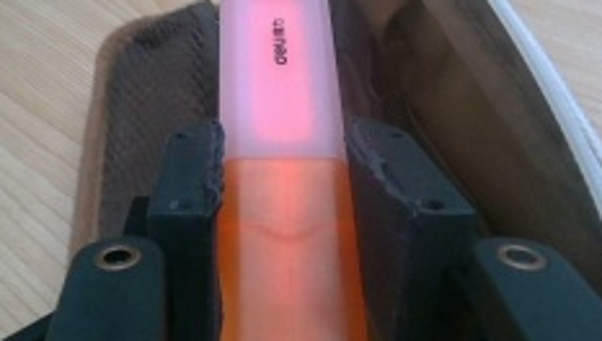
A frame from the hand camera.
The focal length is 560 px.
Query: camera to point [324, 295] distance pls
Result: 8.9 cm
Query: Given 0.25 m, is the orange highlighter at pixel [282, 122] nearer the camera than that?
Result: Yes
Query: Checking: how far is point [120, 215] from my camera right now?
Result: 17.3 cm
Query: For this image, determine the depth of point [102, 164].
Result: 18.8 cm
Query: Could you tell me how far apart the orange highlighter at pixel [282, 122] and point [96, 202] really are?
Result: 9.9 cm
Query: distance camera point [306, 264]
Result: 9.1 cm
